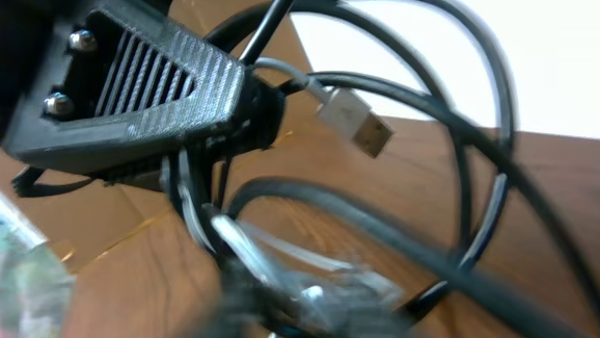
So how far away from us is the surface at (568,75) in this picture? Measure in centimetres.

Maybe 43.4 cm.

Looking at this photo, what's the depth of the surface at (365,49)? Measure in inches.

Around 28.9 in.

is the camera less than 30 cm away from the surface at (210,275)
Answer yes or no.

No

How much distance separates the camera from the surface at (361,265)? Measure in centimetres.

Looks like 42.7 cm.

